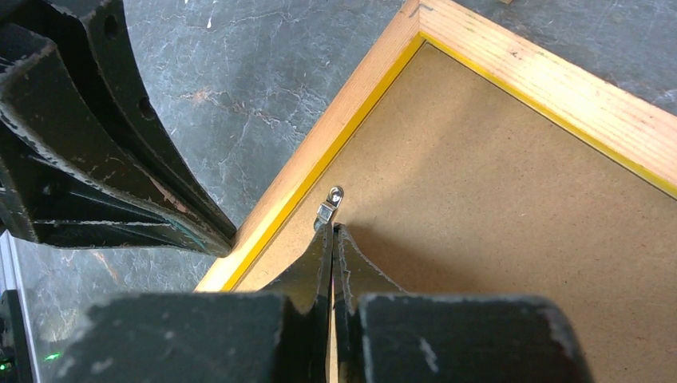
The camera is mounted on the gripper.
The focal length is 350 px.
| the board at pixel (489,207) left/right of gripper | right |
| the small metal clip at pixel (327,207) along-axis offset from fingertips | 0.5 inches |
